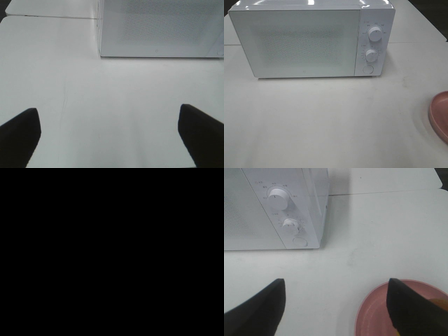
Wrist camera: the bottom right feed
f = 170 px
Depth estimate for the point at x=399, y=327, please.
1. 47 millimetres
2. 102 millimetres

2. 102 millimetres

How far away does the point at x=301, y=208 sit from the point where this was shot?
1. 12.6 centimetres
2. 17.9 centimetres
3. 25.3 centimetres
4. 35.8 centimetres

4. 35.8 centimetres

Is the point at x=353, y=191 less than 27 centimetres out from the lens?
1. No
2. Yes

1. No

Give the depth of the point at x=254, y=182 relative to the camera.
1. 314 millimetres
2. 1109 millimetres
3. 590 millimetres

1. 314 millimetres

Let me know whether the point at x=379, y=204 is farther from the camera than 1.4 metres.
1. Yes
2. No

2. No

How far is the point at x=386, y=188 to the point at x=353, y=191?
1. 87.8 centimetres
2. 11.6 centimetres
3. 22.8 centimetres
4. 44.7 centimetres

2. 11.6 centimetres

